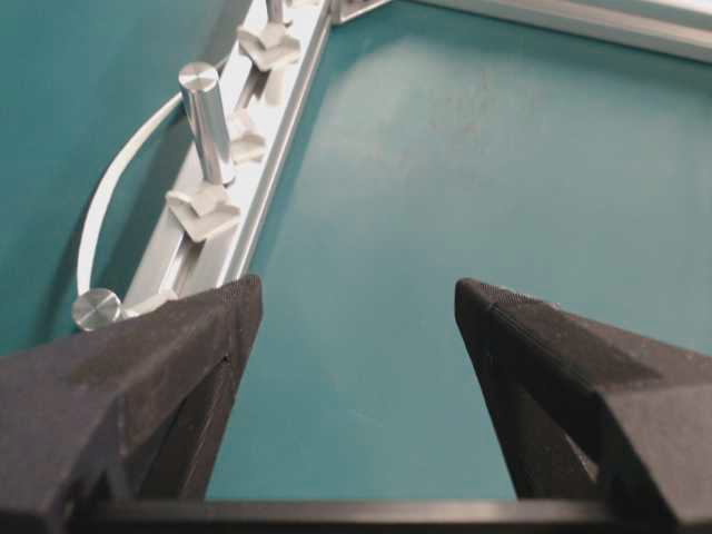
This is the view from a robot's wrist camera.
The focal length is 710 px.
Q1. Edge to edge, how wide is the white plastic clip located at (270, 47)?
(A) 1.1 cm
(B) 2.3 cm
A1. B

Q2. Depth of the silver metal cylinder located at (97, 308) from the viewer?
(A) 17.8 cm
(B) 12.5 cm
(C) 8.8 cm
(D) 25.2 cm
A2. A

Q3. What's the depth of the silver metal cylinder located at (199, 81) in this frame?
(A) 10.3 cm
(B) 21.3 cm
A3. B

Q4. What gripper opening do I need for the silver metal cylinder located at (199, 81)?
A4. 1.1 cm

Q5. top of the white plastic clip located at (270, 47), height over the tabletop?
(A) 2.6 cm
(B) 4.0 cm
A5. B

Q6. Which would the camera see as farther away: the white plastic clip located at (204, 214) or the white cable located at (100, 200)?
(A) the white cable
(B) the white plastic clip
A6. A

